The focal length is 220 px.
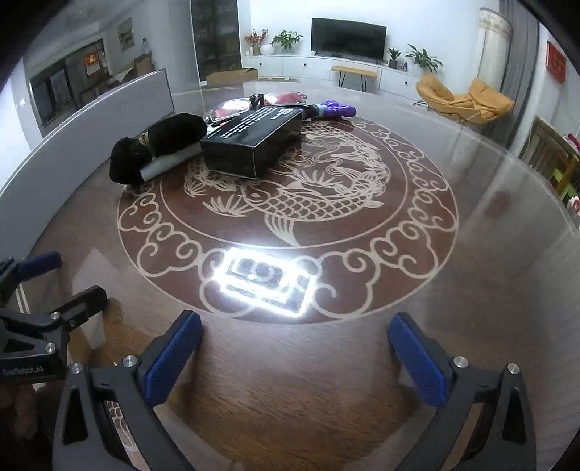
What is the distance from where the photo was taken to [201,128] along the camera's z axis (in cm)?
17.9

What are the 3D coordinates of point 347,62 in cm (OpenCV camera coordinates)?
(61.7, -214.7, 186.8)

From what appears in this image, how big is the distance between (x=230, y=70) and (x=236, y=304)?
3.10 metres

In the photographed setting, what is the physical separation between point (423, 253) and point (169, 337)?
0.16 metres

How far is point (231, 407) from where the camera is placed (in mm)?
87

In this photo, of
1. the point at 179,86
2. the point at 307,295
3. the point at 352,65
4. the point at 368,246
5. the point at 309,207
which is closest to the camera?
the point at 307,295

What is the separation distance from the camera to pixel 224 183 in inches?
7.30

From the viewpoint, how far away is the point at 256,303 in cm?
12.2

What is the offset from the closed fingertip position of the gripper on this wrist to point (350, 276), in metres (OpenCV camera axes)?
(0.033, -0.020, 0.003)

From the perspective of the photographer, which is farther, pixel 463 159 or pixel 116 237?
pixel 463 159

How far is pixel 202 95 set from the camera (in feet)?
1.33

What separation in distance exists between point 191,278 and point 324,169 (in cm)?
14.7

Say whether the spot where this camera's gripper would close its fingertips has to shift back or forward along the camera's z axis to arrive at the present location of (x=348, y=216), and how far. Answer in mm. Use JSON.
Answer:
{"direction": "forward", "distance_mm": 32}

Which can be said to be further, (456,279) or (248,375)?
(456,279)

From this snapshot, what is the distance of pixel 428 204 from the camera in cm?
17.3

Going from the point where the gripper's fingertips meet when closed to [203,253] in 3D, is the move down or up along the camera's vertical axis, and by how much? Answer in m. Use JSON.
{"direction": "up", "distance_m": 0.033}

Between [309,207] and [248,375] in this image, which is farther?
[309,207]

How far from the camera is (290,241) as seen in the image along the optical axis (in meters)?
0.15

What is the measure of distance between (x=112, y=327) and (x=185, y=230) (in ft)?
0.30

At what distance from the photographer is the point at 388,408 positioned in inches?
3.35

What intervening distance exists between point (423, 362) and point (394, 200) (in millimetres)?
140

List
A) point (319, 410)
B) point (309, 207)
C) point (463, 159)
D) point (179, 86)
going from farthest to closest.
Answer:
point (179, 86)
point (463, 159)
point (309, 207)
point (319, 410)

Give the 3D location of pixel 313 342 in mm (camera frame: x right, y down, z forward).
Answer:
(10, 49, 109)

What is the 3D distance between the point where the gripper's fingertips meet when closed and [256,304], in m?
0.02

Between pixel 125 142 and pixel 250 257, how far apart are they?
186 millimetres

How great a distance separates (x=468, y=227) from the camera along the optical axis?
0.16 m

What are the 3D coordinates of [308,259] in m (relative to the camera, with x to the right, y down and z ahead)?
(0.009, 0.007, 0.139)
